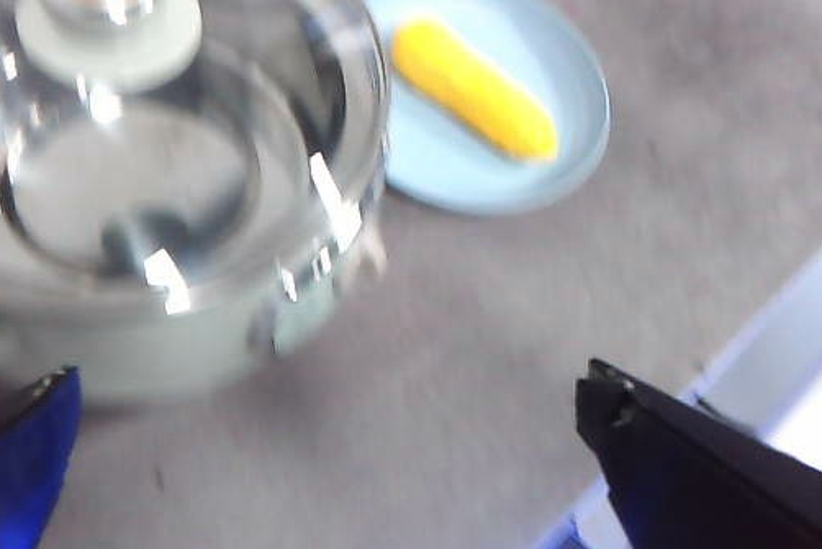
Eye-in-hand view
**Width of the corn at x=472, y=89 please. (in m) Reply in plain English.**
I'd estimate 0.041 m.

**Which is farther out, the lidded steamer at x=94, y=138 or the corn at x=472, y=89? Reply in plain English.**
The corn is the farther one.

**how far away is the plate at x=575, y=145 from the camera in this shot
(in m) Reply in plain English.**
It's 0.490 m away.

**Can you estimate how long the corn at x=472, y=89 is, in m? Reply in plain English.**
It comes to about 0.135 m.

